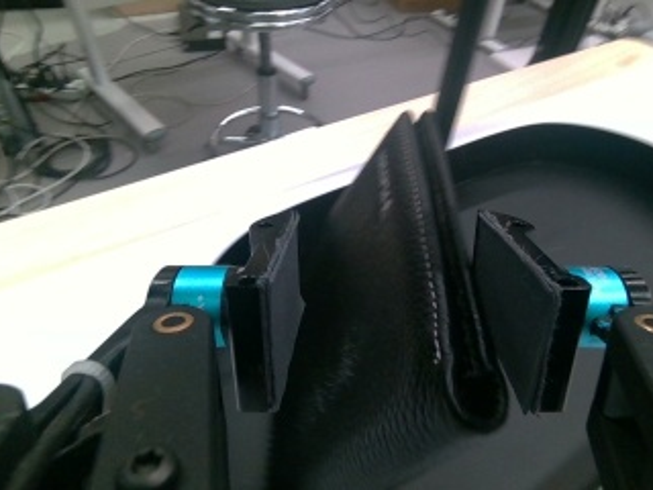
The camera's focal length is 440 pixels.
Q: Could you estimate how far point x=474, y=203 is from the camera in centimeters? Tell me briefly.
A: 25.9 cm or so.
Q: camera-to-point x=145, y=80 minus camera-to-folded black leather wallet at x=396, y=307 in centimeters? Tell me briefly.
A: Roughly 152.7 cm farther from the camera.
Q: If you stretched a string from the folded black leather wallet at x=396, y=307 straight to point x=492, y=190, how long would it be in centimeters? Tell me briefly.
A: Close to 18.8 cm.
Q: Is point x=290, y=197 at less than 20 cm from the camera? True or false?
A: false
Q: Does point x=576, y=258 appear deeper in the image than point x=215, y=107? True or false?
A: false
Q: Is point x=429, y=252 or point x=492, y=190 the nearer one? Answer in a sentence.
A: Point x=429, y=252 sits closer.
